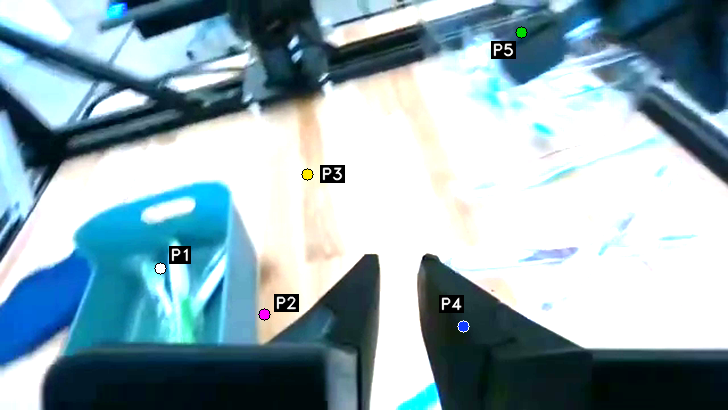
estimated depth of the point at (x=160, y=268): 346 mm
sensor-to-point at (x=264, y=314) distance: 312 mm
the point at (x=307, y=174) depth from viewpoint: 414 mm
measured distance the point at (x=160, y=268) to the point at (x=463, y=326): 350 mm
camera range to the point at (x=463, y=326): 68 mm
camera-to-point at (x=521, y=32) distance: 207 mm
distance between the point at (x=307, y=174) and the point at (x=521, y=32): 265 mm
